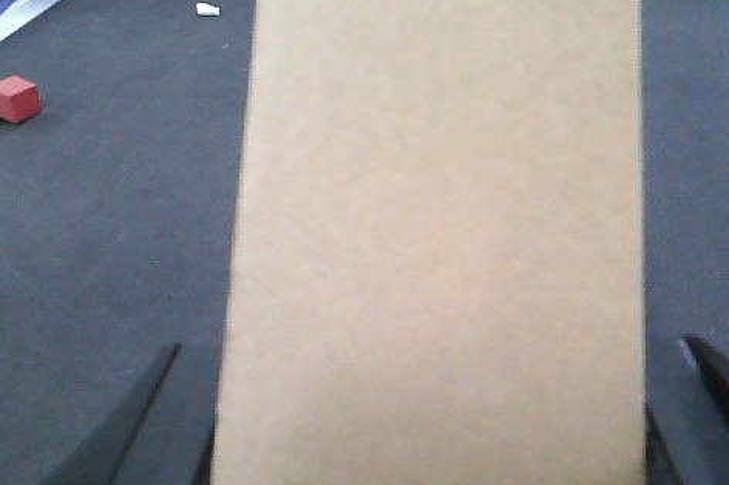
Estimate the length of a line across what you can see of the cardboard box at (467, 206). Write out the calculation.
Real size ≈ 4.8 cm
Endpoints: (238, 206), (641, 206)
Size in pixels = 641 − 238 = 403 px
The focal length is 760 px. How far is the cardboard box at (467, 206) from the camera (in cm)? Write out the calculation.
Distance = focal length × real size ÷ size in pixels = 760 × 4.8 ÷ 403 = 9.1 cm
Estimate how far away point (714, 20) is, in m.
0.822
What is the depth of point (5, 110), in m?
0.861
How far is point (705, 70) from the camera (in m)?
0.751
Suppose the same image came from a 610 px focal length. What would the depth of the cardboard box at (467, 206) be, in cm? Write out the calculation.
Distance = focal length × real size ÷ size in pixels = 610 × 4.8 ÷ 403 = 7.3 cm
